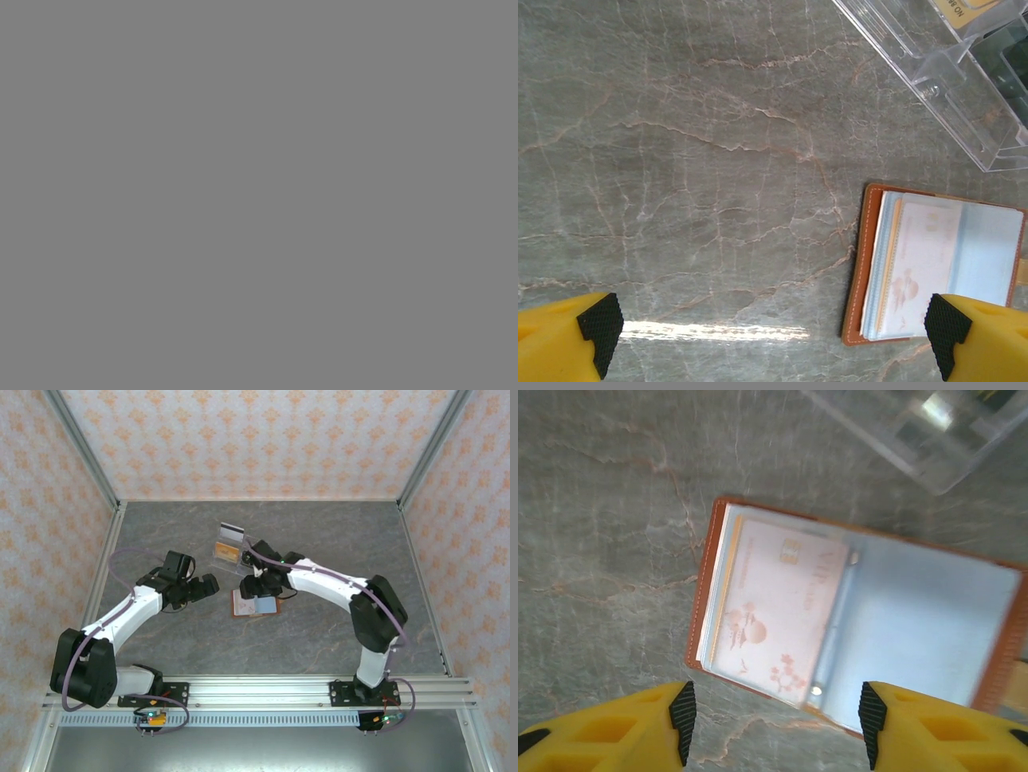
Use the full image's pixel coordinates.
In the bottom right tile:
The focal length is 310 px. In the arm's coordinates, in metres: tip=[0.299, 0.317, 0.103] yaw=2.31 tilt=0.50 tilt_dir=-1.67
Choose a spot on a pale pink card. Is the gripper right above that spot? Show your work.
Pale pink card: at (776, 601)
Spot straight below the gripper: (822, 637)
Offset right in the picture ~ -0.023 m
Offset up in the picture ~ 0.017 m
Picture right, in the arm's axes = (cos(yaw), sin(yaw)) = (cos(2.31), sin(2.31)) = (-0.674, 0.739)
Picture up, in the arm's axes = (-sin(yaw), cos(yaw)) = (-0.739, -0.674)
Move = offset right * picture right + offset up * picture up = -0.023 * (-0.674, 0.739) + 0.017 * (-0.739, -0.674) = (0.003, -0.028) m
Target = tip + move = (0.299, 0.317) + (0.003, -0.028) = (0.302, 0.289) m
Length of the move = sqrt(0.003**2 + (-0.028)**2) = 0.028 m
Lined up (within 0.02 m)? 0.028 >= 0.02, so no
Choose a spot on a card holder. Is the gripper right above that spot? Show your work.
Card holder: at (965, 628)
Spot straight below the gripper: (822, 637)
Offset right in the picture ~ 0.063 m
Offset up in the picture ~ 0.008 m
Picture right, in the arm's axes = (cos(yaw), sin(yaw)) = (cos(2.31), sin(2.31)) = (-0.674, 0.739)
Picture up, in the arm's axes = (-sin(yaw), cos(yaw)) = (-0.739, -0.674)
Move = offset right * picture right + offset up * picture up = 0.063 * (-0.674, 0.739) + 0.008 * (-0.739, -0.674) = (-0.048, 0.041) m
Target = tip + move = (0.299, 0.317) + (-0.048, 0.041) = (0.251, 0.358) m
Length of the move = sqrt((-0.048)**2 + 0.041**2) = 0.063 m
Lined up (within 0.02 m)? 0.063 >= 0.02, so no
